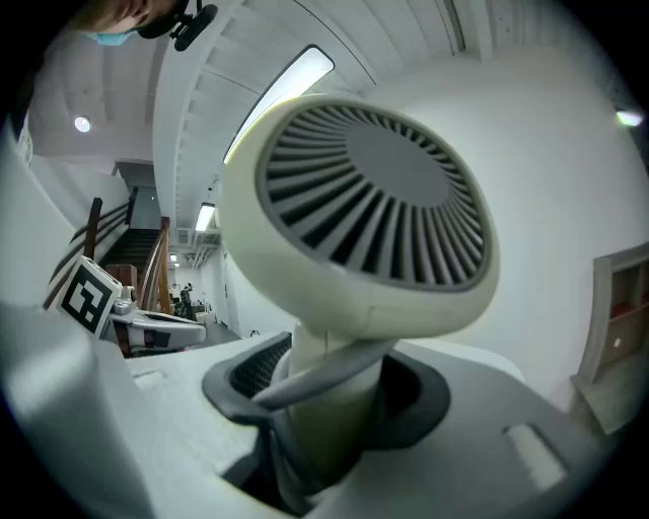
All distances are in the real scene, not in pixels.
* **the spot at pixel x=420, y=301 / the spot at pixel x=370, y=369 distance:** 0.04 metres.
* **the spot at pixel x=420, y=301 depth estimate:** 0.04 metres.
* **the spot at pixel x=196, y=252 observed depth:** 4.02 metres.
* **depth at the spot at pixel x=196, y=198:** 2.14 metres.
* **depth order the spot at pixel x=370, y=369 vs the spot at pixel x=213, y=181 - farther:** The spot at pixel x=213, y=181.
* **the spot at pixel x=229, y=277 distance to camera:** 3.24 metres.
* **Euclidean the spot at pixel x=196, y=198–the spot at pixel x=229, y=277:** 1.87 metres.
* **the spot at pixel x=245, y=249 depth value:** 0.05 metres.
